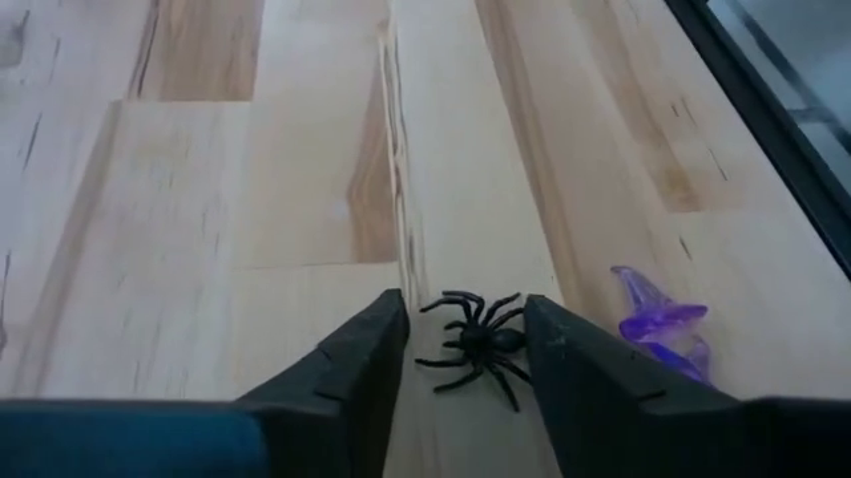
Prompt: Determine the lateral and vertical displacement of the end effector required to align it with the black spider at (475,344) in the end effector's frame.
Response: Right 0.1 inches, then down 0.3 inches

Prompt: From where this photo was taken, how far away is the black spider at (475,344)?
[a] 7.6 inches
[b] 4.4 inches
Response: b

